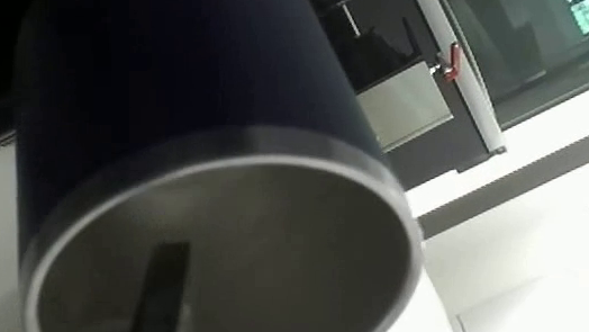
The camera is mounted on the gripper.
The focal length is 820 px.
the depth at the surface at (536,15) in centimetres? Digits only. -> 485
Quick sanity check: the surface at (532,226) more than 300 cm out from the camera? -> yes
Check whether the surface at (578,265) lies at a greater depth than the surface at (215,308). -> yes
